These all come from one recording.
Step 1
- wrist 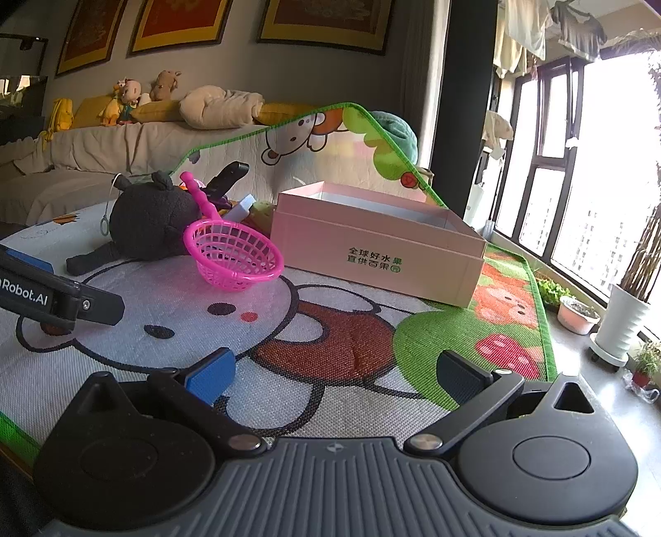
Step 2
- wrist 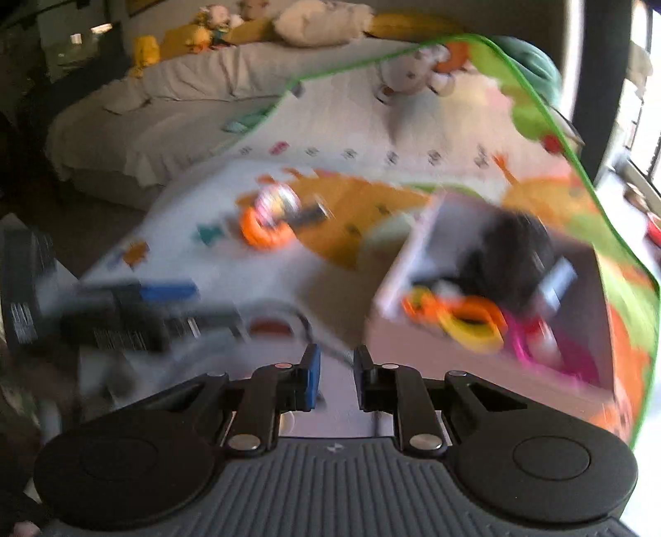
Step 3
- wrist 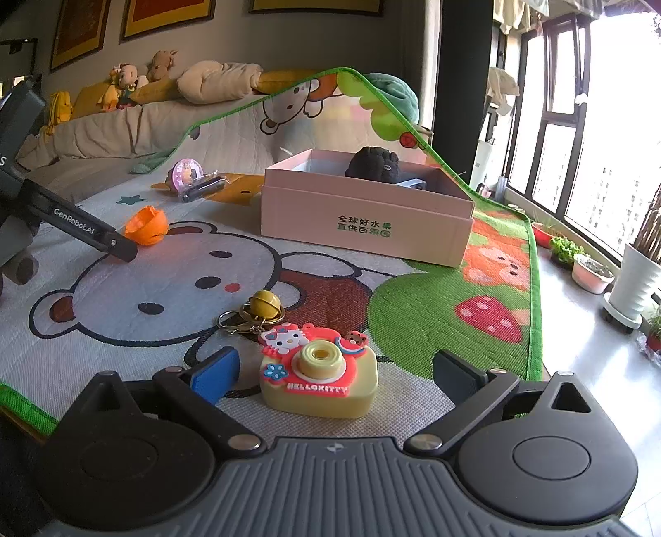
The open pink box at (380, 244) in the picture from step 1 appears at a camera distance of 26.1 centimetres.
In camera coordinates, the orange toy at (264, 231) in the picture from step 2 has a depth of 31.6 centimetres.
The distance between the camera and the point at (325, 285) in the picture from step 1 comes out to 26.5 centimetres.
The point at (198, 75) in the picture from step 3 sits 107.2 centimetres from the camera.
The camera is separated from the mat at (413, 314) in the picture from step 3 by 20.9 centimetres.
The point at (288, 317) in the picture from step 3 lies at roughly 19.2 centimetres from the camera.
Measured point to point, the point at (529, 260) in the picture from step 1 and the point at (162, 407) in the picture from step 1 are 309.2 centimetres apart.
